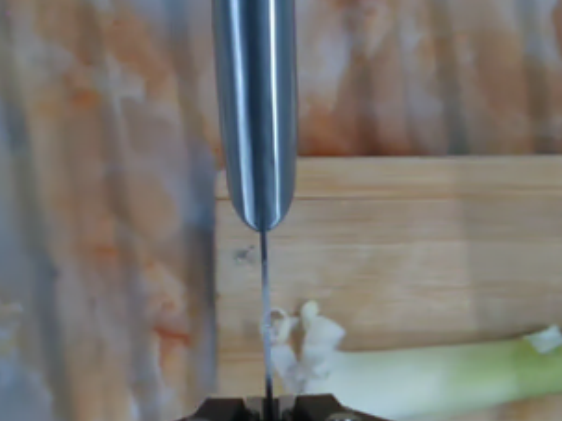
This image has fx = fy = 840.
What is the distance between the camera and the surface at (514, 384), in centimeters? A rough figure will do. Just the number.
37
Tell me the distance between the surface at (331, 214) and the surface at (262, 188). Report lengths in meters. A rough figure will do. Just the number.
0.21
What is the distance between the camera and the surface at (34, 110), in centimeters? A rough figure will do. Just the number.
39
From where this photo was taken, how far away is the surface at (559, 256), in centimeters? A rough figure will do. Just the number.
38
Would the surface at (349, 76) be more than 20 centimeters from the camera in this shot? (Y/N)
Y
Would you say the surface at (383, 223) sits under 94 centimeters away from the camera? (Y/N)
Y
